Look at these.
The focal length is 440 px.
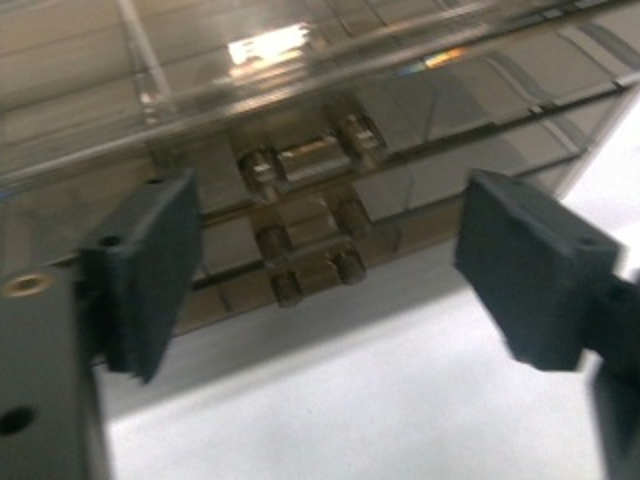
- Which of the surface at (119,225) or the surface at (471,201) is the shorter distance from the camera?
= surface at (119,225)
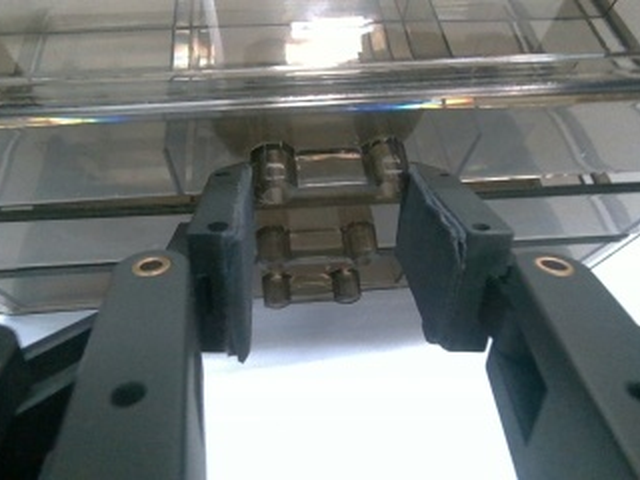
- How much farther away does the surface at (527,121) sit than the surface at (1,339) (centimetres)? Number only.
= 3.7
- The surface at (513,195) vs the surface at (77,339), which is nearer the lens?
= surface at (77,339)
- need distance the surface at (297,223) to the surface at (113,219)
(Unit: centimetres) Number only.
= 4.6
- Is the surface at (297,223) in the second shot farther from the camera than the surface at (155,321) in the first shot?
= yep
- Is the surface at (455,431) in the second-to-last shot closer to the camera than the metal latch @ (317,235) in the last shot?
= nope
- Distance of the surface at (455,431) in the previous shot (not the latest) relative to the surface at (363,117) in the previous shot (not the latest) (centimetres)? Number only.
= 11.3
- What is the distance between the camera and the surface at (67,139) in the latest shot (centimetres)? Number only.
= 8.6
